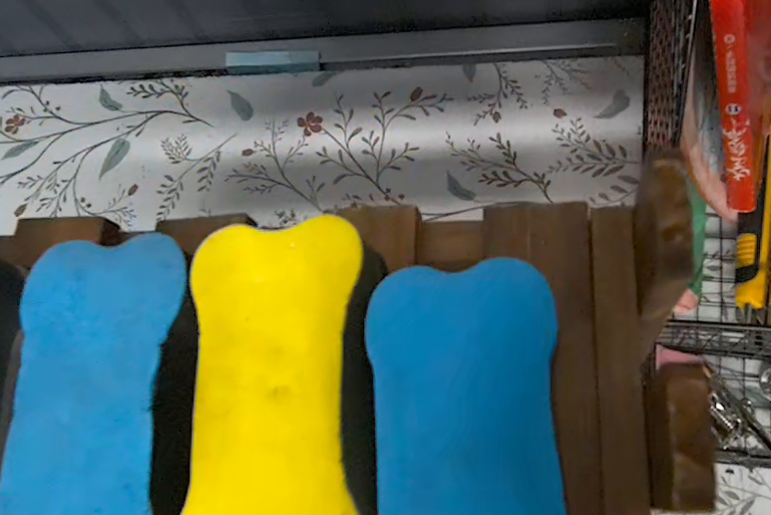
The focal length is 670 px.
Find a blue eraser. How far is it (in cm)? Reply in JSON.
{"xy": [468, 446], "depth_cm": 12.7}
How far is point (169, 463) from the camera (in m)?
0.136
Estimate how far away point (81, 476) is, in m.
0.134
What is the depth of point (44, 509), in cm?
13.3
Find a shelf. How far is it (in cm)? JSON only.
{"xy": [615, 382], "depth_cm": 14.8}
